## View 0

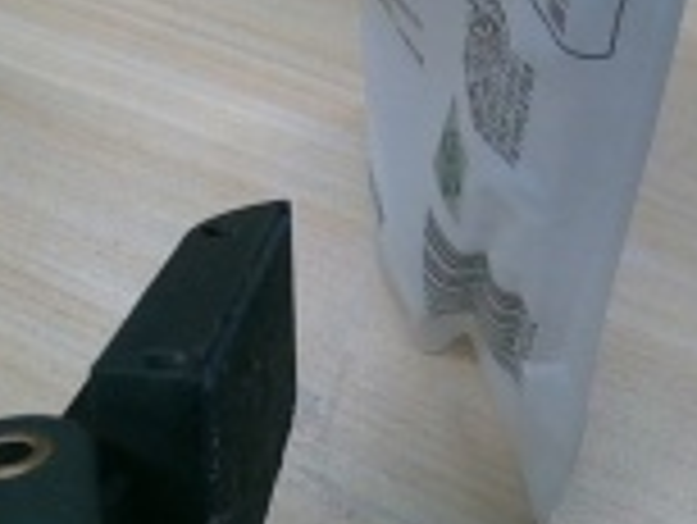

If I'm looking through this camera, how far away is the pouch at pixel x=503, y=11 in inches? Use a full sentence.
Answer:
From the viewpoint of this photo, the pouch at pixel x=503, y=11 is 4.0 inches away.
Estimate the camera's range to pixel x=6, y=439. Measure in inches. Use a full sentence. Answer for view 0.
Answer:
The camera depth at pixel x=6, y=439 is 2.8 inches.
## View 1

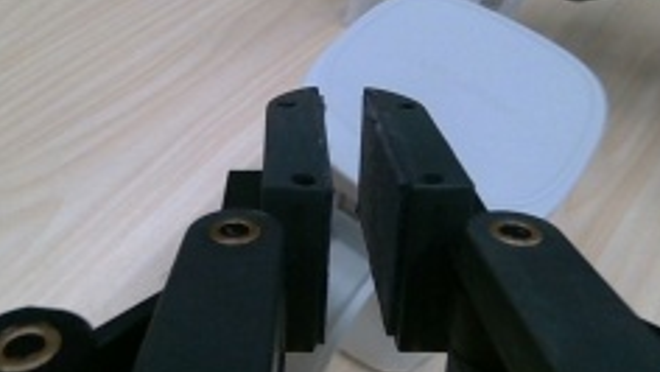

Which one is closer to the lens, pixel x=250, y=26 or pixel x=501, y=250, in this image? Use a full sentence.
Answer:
Comparing pixel x=250, y=26 and pixel x=501, y=250, the smaller distance from the camera belongs to pixel x=501, y=250.
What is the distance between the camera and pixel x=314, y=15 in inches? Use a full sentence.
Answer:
The camera is separated from pixel x=314, y=15 by 14.1 inches.
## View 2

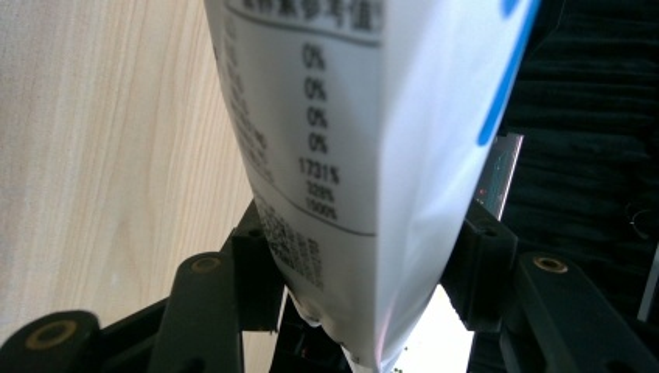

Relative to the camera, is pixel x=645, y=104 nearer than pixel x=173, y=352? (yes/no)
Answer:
No.
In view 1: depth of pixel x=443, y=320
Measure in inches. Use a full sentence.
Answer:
Pixel x=443, y=320 appears at a camera distance of 3.6 inches.
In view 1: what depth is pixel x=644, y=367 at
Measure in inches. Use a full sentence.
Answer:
Measured from the camera, pixel x=644, y=367 is 2.3 inches away.
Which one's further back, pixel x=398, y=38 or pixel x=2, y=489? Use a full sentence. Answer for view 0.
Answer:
Between pixel x=398, y=38 and pixel x=2, y=489, the greater distance from the camera belongs to pixel x=398, y=38.
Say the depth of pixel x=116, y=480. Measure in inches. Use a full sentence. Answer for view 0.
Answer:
In camera coordinates, pixel x=116, y=480 has a depth of 2.9 inches.
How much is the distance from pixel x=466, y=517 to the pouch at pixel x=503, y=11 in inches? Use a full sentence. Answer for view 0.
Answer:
The straight-line distance between pixel x=466, y=517 and the pouch at pixel x=503, y=11 is 3.4 inches.
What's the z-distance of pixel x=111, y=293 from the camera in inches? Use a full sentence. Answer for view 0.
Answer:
The camera is separated from pixel x=111, y=293 by 7.5 inches.
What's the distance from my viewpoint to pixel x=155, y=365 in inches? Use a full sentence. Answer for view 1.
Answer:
Looking through the camera, pixel x=155, y=365 is about 2.2 inches away.
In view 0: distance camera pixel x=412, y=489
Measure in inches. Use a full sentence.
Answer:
Pixel x=412, y=489 sits 6.3 inches from the camera.
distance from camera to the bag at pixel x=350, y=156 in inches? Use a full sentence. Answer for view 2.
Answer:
The bag at pixel x=350, y=156 appears at a camera distance of 1.8 inches.
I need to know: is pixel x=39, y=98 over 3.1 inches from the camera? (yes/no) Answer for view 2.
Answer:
Yes.
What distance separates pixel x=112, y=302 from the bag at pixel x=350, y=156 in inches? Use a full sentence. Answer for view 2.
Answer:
The estimated distance from the bag at pixel x=350, y=156 to pixel x=112, y=302 is 8.2 inches.
